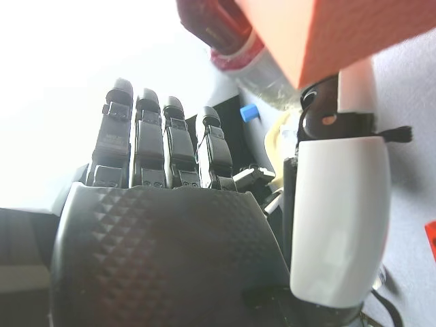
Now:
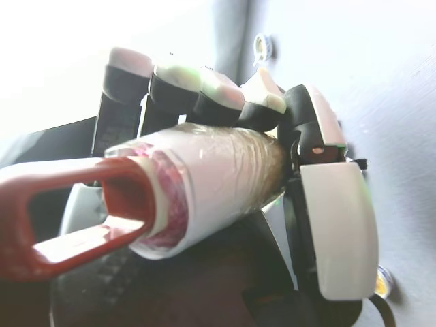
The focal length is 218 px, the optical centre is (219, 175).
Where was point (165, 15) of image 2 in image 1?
[159, 56]
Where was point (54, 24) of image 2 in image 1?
[76, 87]
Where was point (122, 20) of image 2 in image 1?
[126, 70]
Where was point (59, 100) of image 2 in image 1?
[92, 141]
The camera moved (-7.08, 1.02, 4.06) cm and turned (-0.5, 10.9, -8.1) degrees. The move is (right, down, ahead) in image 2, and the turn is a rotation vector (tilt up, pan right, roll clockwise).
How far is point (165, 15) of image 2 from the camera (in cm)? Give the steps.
In image 1: (159, 56)
Lens distortion: too large to triangulate
Estimated depth ≈ 35.5 cm
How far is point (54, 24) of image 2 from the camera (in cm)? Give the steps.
In image 1: (76, 87)
Lens distortion: too large to triangulate
Estimated depth ≈ 30.2 cm
